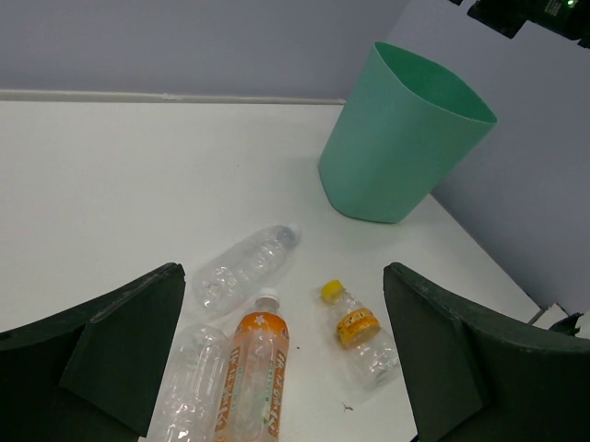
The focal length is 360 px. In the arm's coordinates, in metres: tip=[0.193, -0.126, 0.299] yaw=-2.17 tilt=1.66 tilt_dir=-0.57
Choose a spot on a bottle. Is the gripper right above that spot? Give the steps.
Bottle: at (249, 416)
Going straight down, the gripper lands at: (183, 433)
Gap right in the picture ≈ 0.056 m
Gap up in the picture ≈ 0.016 m
Picture right, in the arm's axes = (cos(yaw), sin(yaw)) = (cos(-2.17), sin(-2.17)) = (-0.564, -0.826)
Picture up, in the arm's axes = (-sin(yaw), cos(yaw)) = (0.826, -0.564)
Move = gap right × picture right + gap up × picture up = 0.056 × (-0.564, -0.826) + 0.016 × (0.826, -0.564) = (-0.018, -0.055) m
Target = tip + move = (0.193, -0.126) + (-0.018, -0.055) = (0.175, -0.181) m
Length of the move = √((-0.018)² + (-0.055)²) = 0.058 m
Lined up (within 0.02 m)? 0.058 ≥ 0.02, so no
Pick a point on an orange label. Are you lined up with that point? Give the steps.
Orange label: at (361, 319)
Going straight down, the gripper lands at: (183, 433)
Gap right in the picture ≈ 0.198 m
Gap up in the picture ≈ 0.151 m
Picture right, in the arm's axes = (cos(yaw), sin(yaw)) = (cos(-2.17), sin(-2.17)) = (-0.564, -0.826)
Picture up, in the arm's axes = (-sin(yaw), cos(yaw)) = (0.826, -0.564)
Move = gap right × picture right + gap up × picture up = 0.198 × (-0.564, -0.826) + 0.151 × (0.826, -0.564) = (0.013, -0.249) m
Target = tip + move = (0.193, -0.126) + (0.013, -0.249) = (0.206, -0.375) m
Length of the move = √(0.013² + (-0.249)²) = 0.249 m
Lined up (within 0.02 m)? 0.249 ≥ 0.02, so no
